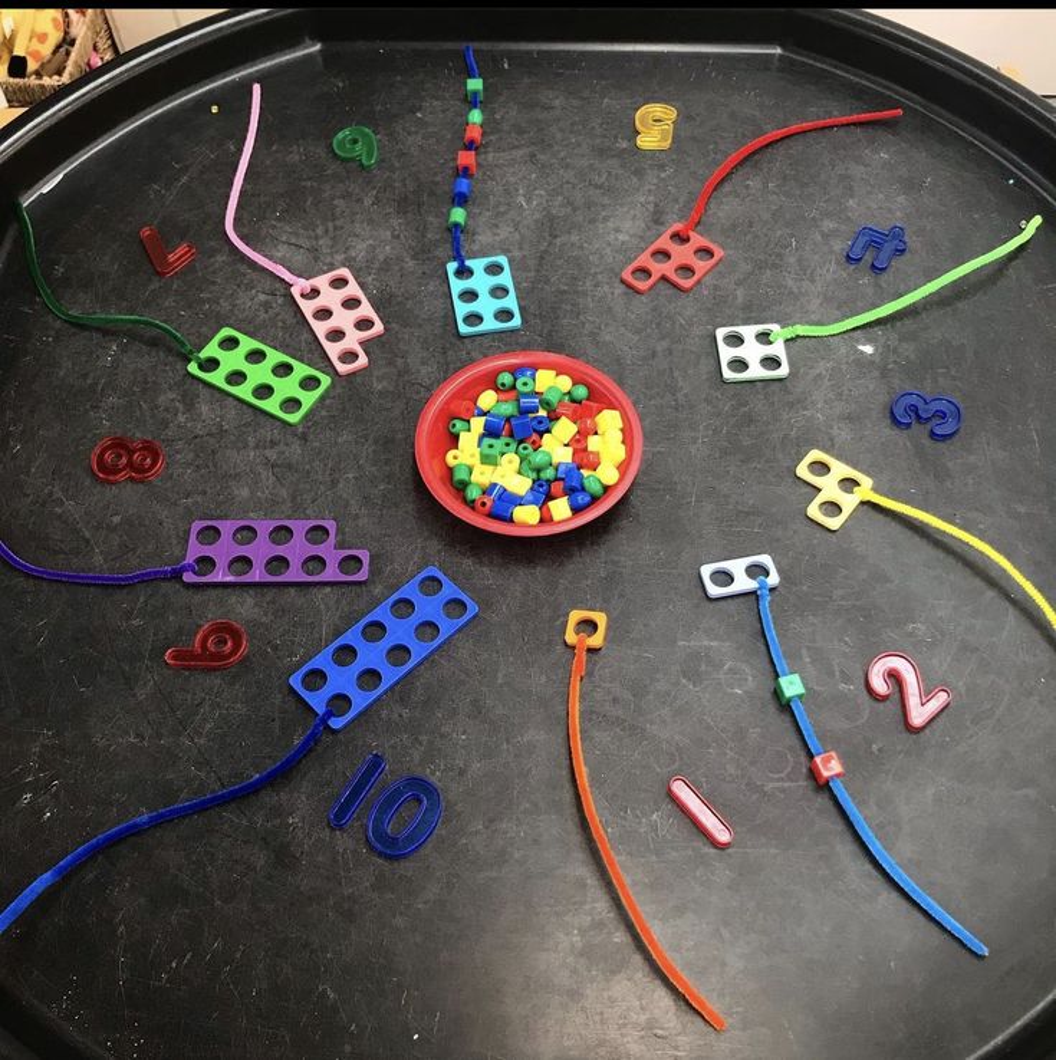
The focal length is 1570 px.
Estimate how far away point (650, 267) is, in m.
0.944
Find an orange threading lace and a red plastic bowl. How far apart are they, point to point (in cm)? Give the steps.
Orange threading lace: at (612, 858), depth ≈ 76.0 cm
Red plastic bowl: at (483, 381), depth ≈ 89.5 cm
Gap across the image ≈ 25.2 cm
Depth gap = 89.5 - 76.0 = 13.5 cm
Straight-line distance = sqrt(gap across the image^2 + depth gap^2) = sqrt(25.2^2 + 13.5^2) = 28.6 cm
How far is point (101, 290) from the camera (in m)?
0.939
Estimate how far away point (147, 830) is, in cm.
77.0
